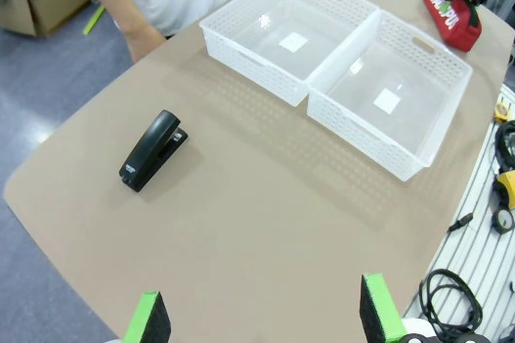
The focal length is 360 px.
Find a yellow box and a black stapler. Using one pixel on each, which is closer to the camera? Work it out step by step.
Yellow box: at (514, 184), depth ≈ 59.6 cm
Black stapler: at (152, 150), depth ≈ 48.3 cm
Compare the depths: 48.3 < 59.6
Answer: black stapler
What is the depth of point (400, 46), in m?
0.607
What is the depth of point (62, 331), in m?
1.257
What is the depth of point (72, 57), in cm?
188.3
